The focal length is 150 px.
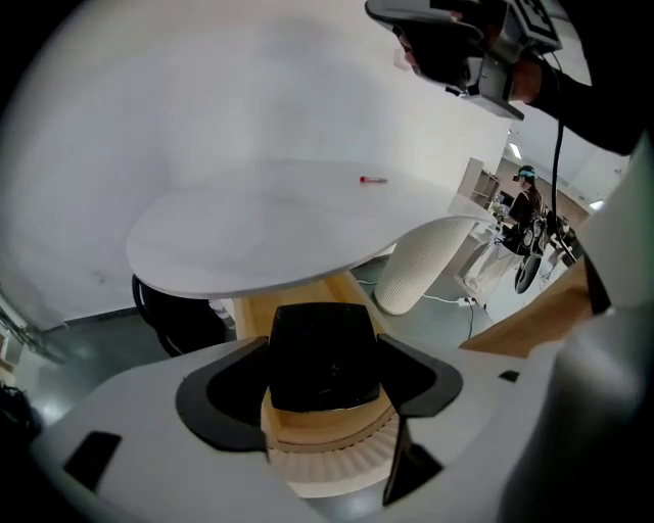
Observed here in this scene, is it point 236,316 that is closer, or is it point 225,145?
point 236,316

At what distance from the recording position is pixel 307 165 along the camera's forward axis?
0.476 meters

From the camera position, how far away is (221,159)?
1.457 ft

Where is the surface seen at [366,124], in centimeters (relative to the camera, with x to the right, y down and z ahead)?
(18.7, -61.6, 53.7)

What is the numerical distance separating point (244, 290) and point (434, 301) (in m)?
1.228

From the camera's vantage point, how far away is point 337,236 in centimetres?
17.0

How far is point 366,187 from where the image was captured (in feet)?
1.124

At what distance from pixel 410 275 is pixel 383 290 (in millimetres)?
209

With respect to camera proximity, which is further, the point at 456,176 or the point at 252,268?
the point at 456,176

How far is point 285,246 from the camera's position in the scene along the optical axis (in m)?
0.149

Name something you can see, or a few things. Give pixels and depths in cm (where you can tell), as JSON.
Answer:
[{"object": "white ribbed cylinder", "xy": [424, 259], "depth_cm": 61.6}, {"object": "black block", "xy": [321, 351]}]

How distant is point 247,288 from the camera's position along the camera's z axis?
108 millimetres

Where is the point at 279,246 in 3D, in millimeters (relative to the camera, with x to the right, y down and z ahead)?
(-44, -15, 148)

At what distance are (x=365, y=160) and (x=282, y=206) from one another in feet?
2.174

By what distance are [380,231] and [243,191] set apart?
262mm

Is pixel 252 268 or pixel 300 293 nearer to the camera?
pixel 252 268

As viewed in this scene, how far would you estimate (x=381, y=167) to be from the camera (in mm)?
712

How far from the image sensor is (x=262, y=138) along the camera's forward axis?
0.455 metres
